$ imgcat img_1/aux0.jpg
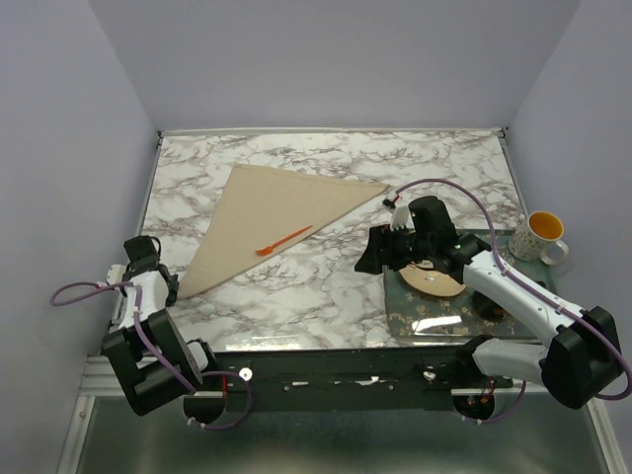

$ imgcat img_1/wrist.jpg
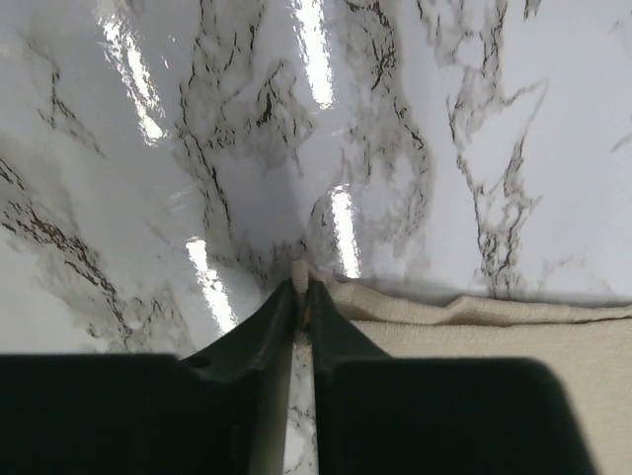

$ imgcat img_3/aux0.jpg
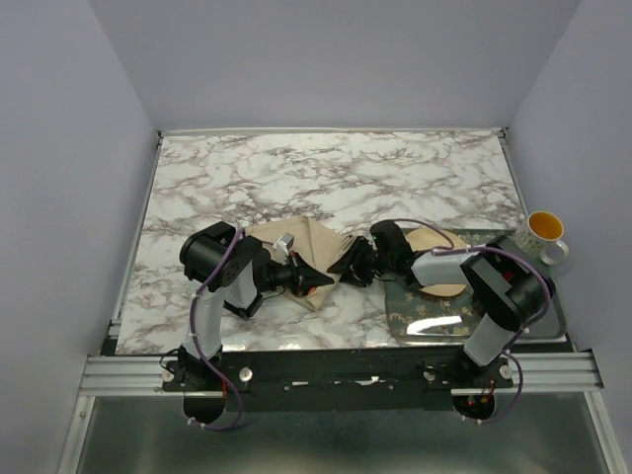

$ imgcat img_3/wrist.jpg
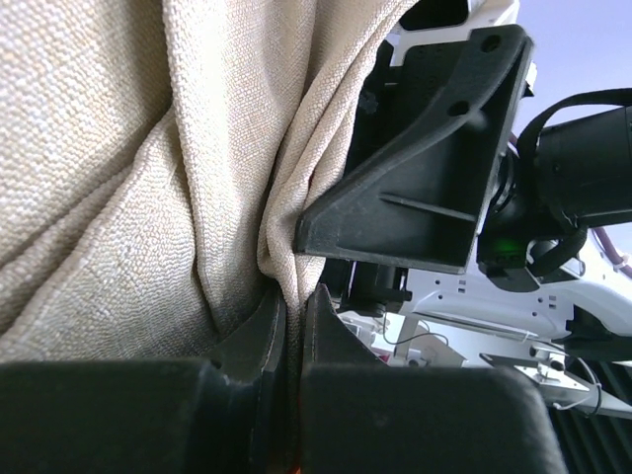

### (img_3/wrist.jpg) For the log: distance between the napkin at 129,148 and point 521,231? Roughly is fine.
255mm

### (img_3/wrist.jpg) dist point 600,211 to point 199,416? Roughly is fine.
243mm

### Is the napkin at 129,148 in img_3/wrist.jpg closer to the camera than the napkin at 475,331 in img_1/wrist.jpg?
Yes

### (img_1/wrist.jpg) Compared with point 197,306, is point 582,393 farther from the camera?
Yes

